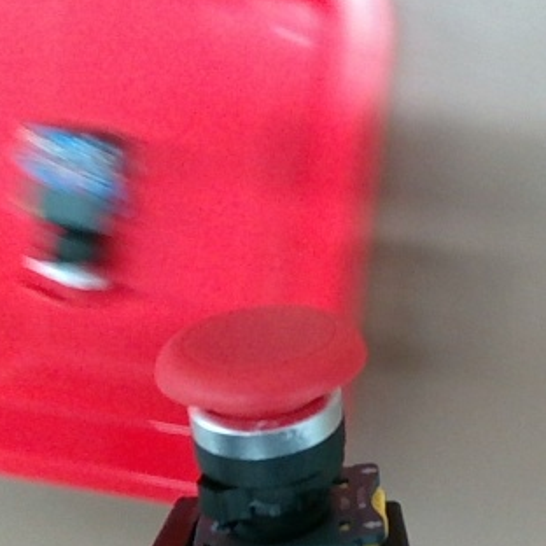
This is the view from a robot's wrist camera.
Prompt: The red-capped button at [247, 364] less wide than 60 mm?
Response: Yep

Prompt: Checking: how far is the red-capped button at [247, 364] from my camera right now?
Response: Maybe 13.7 cm.

